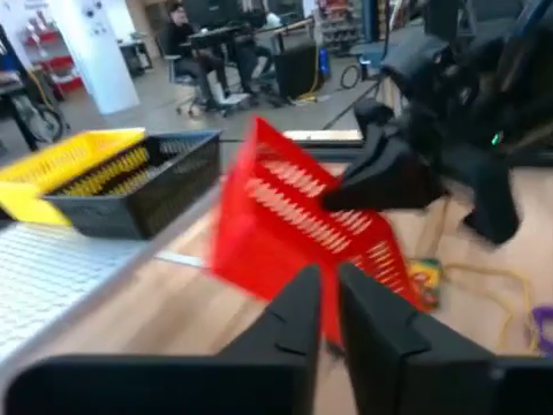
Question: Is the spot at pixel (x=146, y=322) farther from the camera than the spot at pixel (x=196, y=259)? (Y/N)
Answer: N.

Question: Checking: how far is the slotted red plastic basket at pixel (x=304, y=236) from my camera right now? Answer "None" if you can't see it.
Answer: About 28.9 cm.

